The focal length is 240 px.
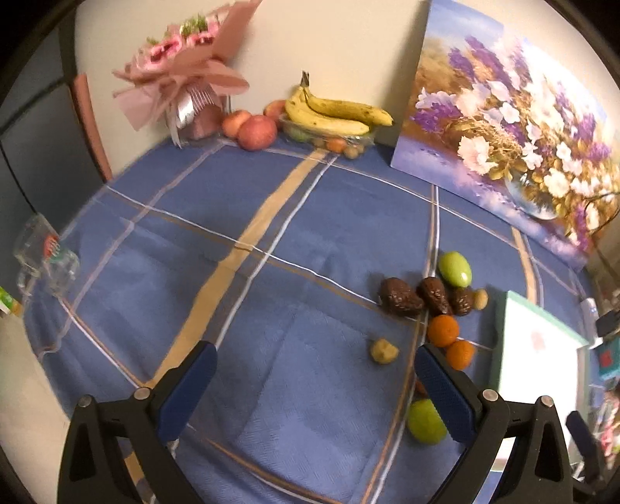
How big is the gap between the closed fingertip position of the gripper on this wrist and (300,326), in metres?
0.10

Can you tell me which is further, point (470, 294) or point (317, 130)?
point (317, 130)

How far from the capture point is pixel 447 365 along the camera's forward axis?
8.0 centimetres

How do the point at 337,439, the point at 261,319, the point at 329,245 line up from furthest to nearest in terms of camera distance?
the point at 329,245 > the point at 261,319 > the point at 337,439

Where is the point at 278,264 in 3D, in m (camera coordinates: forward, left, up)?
(0.263, 0.038, 0.009)

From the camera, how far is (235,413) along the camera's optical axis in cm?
17.5

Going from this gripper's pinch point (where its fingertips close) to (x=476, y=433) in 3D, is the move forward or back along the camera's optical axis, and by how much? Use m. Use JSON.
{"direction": "back", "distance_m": 0.084}

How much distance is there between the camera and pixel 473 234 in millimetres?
320

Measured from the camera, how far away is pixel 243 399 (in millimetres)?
183

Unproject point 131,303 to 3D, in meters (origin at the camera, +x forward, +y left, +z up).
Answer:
(0.216, 0.211, -0.037)

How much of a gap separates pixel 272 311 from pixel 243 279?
0.165 ft

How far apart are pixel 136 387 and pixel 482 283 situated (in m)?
0.44

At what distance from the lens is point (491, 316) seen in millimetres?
245

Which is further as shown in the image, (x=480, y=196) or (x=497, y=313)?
(x=480, y=196)

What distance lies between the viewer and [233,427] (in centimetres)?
16.7

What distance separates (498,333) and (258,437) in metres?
0.29

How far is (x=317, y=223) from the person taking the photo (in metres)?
0.30

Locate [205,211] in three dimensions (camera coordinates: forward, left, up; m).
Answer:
(0.301, 0.151, 0.084)

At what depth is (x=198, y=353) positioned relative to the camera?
0.282 ft

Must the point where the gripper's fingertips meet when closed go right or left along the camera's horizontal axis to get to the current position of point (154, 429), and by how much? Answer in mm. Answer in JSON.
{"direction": "left", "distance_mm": 46}

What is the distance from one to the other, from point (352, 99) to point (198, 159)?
0.34 m

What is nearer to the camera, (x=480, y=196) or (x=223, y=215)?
(x=223, y=215)

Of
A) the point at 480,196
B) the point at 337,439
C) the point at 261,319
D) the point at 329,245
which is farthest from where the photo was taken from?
the point at 480,196

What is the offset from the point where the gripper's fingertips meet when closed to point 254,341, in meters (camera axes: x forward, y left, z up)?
(0.083, 0.055, -0.031)

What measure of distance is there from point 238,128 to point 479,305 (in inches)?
19.45

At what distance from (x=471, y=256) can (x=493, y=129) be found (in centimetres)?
24.4

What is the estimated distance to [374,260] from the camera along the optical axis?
0.28m
